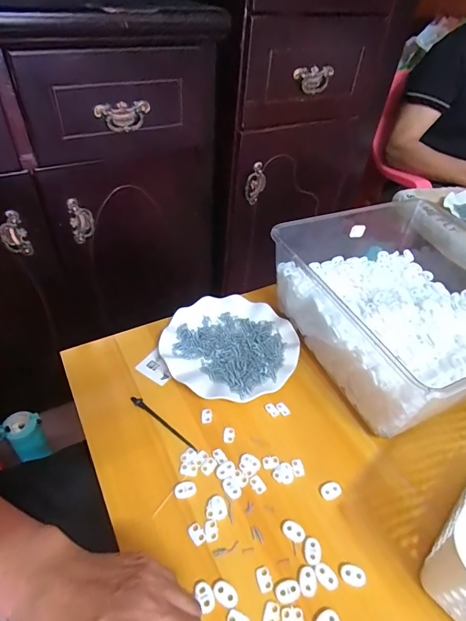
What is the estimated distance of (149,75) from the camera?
1.964ft

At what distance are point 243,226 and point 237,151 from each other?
0.168 m

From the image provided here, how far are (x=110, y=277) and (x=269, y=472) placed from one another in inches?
21.05

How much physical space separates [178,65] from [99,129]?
16.4 centimetres

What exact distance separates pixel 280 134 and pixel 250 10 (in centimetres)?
21.1

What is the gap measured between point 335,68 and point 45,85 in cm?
52.6

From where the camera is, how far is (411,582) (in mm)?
355

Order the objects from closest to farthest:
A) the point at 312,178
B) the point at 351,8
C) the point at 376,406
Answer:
the point at 376,406, the point at 351,8, the point at 312,178

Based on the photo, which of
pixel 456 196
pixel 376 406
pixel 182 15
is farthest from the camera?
pixel 456 196

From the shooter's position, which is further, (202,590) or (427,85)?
(427,85)

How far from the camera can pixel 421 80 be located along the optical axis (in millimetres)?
1029

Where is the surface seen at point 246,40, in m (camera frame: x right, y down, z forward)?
(0.022, -0.440, 0.618)

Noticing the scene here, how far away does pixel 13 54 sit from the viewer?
49.1 cm

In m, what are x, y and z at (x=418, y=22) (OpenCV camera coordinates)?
(0.659, -1.025, 1.354)

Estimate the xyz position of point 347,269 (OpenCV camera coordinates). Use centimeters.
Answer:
(18.1, -6.4, 59.9)

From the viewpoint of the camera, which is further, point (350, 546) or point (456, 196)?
point (456, 196)

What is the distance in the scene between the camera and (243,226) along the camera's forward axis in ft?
2.810

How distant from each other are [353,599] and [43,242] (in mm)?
684

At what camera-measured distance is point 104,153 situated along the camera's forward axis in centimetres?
64.2

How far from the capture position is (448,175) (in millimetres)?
1081

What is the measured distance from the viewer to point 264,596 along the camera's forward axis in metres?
0.339

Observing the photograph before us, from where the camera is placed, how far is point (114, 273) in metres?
0.791

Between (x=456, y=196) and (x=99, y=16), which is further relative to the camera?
(x=456, y=196)
